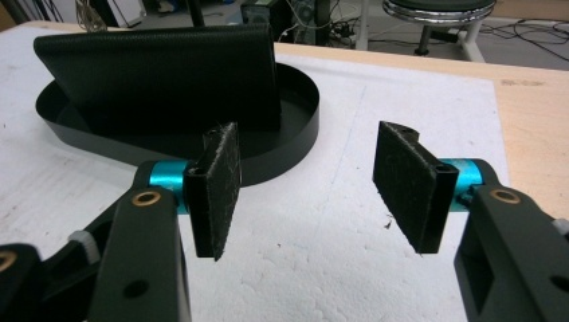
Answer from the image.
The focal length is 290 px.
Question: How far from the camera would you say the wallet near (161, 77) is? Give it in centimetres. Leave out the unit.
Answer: 23.6

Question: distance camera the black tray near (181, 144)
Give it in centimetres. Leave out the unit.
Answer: 27.0

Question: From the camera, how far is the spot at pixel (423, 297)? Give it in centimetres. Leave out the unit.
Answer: 16.0

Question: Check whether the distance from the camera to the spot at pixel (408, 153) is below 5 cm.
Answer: no

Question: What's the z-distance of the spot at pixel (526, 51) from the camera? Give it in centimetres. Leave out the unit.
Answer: 156.4

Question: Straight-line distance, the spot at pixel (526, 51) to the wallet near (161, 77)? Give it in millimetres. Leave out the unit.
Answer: 2005

